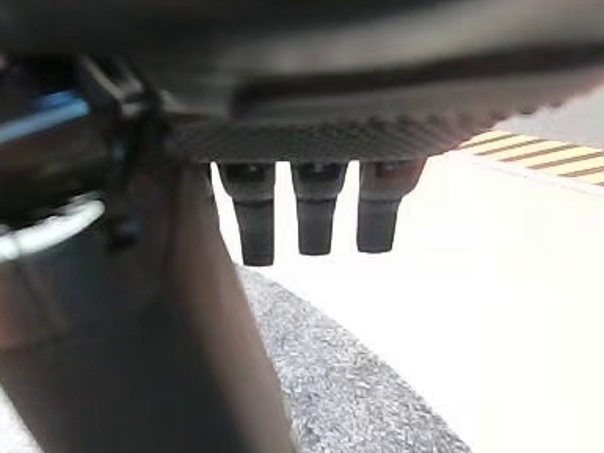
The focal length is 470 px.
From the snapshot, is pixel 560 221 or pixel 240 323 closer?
pixel 240 323

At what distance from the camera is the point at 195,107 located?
2.33 inches

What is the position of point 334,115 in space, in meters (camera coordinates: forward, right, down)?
(0.063, 0.004, -0.014)

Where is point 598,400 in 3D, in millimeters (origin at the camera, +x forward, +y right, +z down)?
(385, 238, 141)

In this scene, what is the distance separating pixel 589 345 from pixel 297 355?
0.934 ft

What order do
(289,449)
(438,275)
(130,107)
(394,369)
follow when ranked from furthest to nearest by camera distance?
(438,275), (394,369), (289,449), (130,107)

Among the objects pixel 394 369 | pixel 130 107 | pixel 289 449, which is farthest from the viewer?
pixel 394 369

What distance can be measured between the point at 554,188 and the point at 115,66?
0.681m

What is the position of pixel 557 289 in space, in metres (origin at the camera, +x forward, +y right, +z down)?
(0.497, 0.258, 0.065)

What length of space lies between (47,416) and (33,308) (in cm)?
1.7

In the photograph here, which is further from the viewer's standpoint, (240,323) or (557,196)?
(557,196)

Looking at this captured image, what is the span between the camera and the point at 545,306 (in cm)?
48.3

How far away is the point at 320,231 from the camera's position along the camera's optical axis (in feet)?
0.454

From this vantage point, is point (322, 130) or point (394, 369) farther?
point (394, 369)

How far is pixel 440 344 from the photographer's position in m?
0.484

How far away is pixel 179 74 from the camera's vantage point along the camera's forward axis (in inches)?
2.17

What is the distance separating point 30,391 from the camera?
58mm

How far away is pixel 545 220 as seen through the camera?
595 mm

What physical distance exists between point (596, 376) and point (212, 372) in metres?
0.437

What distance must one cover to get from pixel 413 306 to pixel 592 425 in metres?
0.210

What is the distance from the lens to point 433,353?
1.565ft

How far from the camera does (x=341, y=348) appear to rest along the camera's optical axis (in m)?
0.524

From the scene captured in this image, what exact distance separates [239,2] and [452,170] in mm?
757
